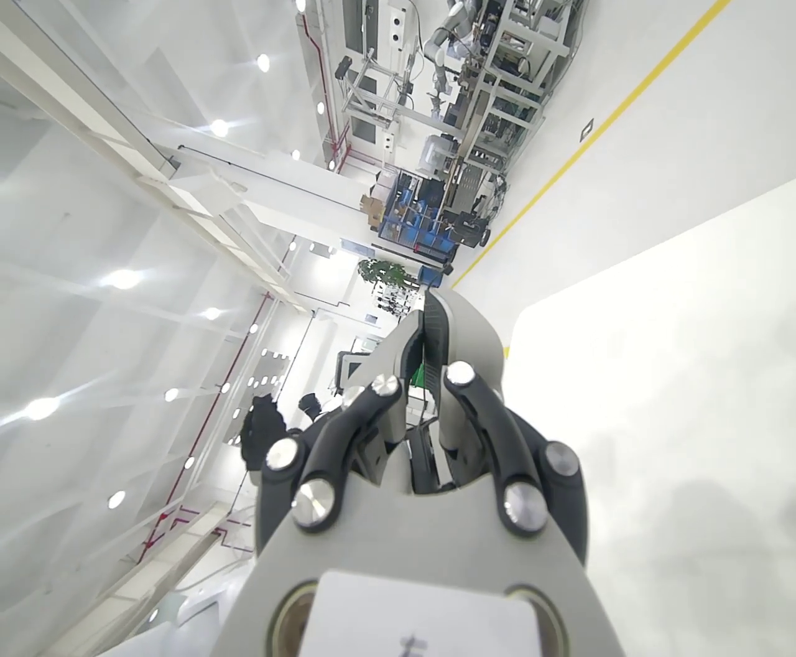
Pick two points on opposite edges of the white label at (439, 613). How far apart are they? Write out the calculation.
Actual span ≈ 3.6 cm
Opposite edges: (310, 613), (534, 613)
Span in the image = 534 - 310 = 224 px
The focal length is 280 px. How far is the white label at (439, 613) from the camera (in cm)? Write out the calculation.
Distance from the camera = focal length × actual span / span in the image = 280 × 3.6 / 224 = 4.5 cm
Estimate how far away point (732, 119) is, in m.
1.017
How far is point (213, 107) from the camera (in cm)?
391.1
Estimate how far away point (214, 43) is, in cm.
365.4
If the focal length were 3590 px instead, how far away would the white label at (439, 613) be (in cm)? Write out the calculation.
Distance from the camera = focal length × actual span / span in the image = 3590 × 3.6 / 224 = 57.7 cm
